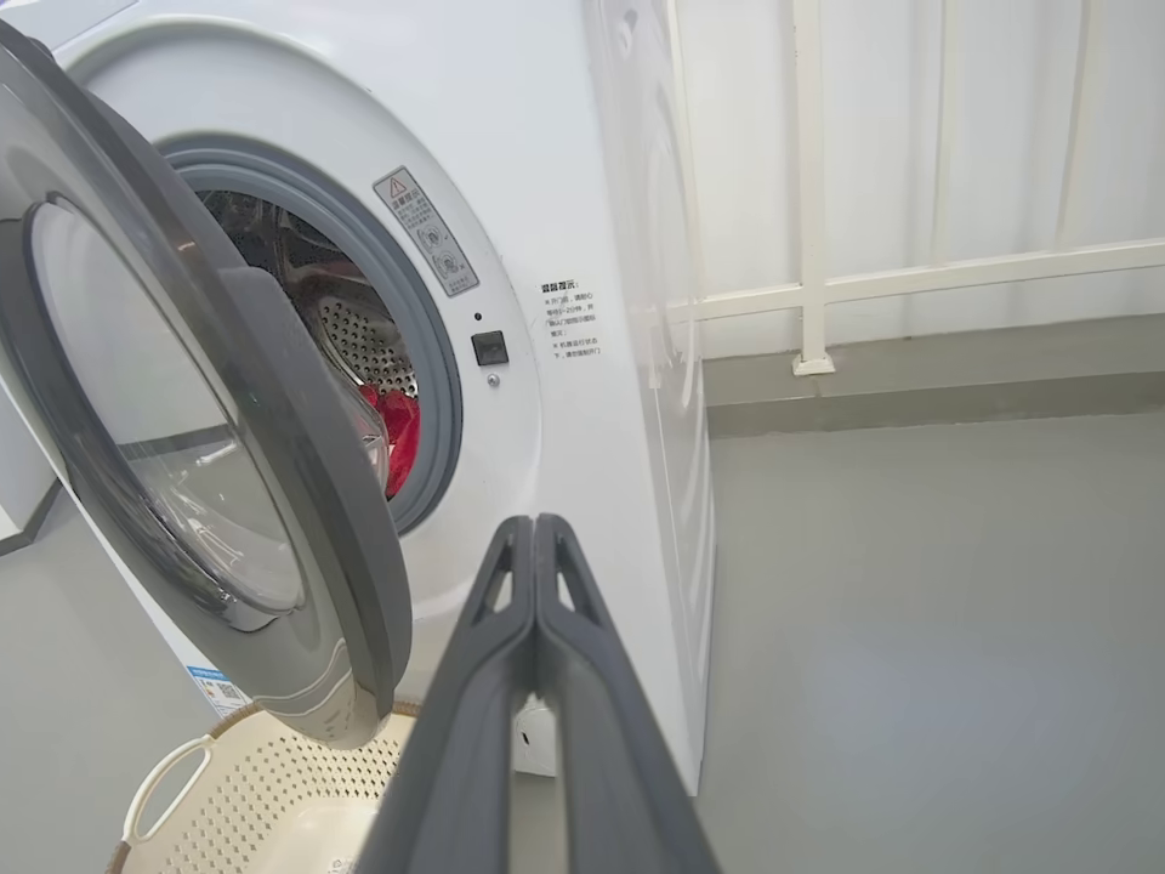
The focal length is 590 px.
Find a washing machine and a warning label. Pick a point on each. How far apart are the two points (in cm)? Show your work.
Washing machine: pixel (459, 262), depth ~ 35.4 cm
Warning label: pixel (404, 198), depth ~ 34.6 cm
Gap across the image ~ 4.7 cm
Depth gap = 35.4 - 34.6 = 0.8 cm
Distance = sqrt(gap across the image**2 + depth gap**2) = sqrt(4.7**2 + 0.8**2) = 4.8 cm
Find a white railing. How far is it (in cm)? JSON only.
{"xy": [918, 277], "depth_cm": 92.3}
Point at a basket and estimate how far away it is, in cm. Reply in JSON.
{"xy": [270, 815], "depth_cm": 58.9}
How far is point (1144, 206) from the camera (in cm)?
82.3
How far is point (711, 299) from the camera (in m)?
1.02
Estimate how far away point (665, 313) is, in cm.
43.4
